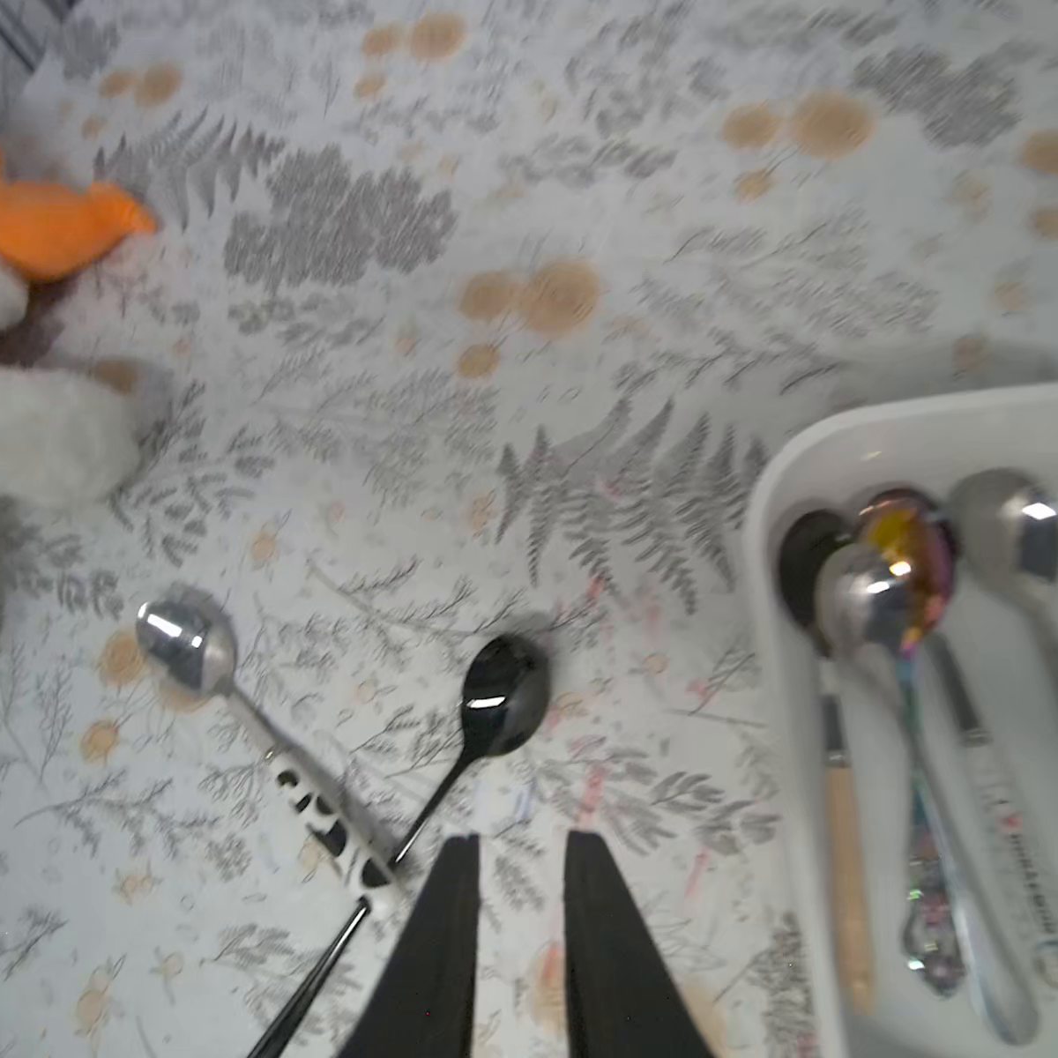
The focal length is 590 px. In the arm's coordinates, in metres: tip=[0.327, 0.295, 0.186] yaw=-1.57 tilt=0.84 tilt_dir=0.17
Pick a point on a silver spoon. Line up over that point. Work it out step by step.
Silver spoon: pixel (1008, 512)
Where the gripper would land: (600, 808)
Gap right in the image: about 0.164 m
Gap up in the image: about 0.102 m
Image right, in the arm's axes = (cos(yaw), sin(yaw)) = (cos(-1.57), sin(-1.57)) = (0.001, -1.000)
Image up, in the arm's axes = (-sin(yaw), cos(yaw)) = (1.000, 0.001)
Move = gap right * image right + gap up * image up = 0.164 * (0.001, -1.000) + 0.102 * (1.000, 0.001) = (0.102, -0.164) m
Target = tip + move = (0.327, 0.295) + (0.102, -0.164) = (0.429, 0.131) m
Distance to move = sqrt(0.102^2 + (-0.164)^2) = 0.193 m
Lined up before moving (within 0.02 m)? 0.193 >= 0.02, so no
